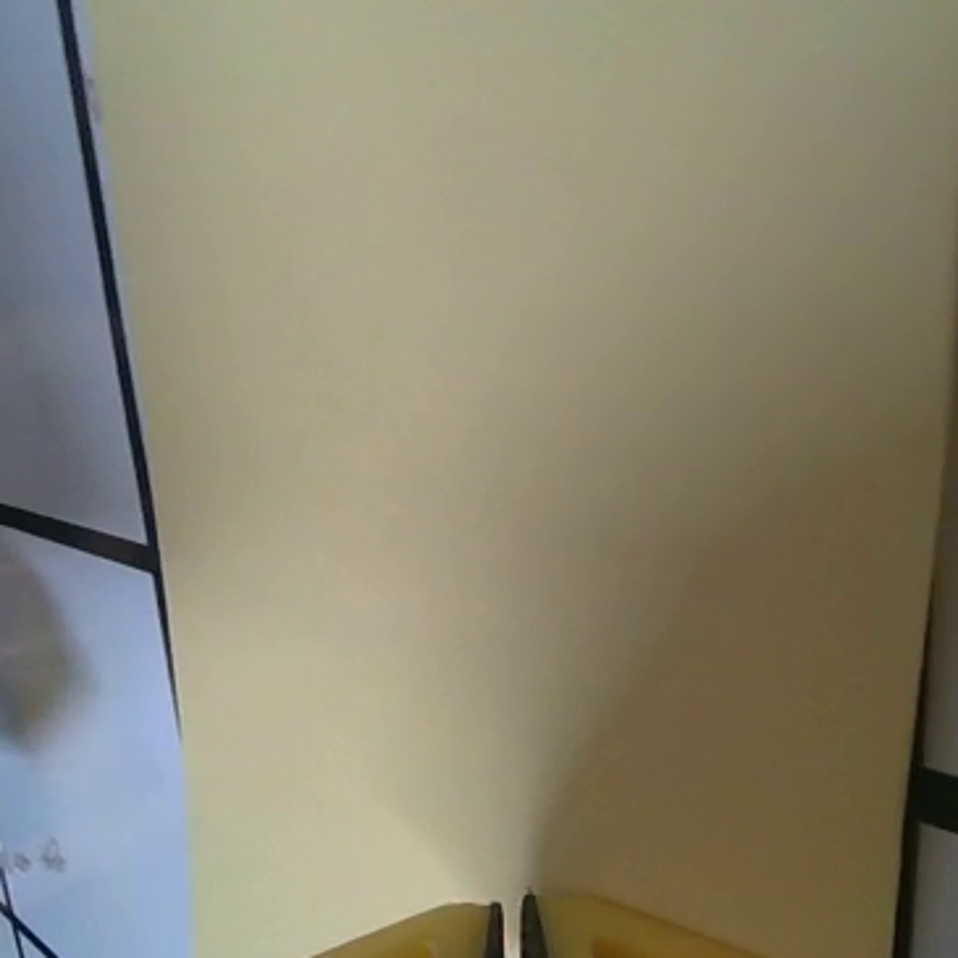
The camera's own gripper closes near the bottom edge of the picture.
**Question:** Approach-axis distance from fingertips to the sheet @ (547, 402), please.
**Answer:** about 11 millimetres

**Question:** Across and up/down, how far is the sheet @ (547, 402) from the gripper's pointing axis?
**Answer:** 2 millimetres right; 48 millimetres up

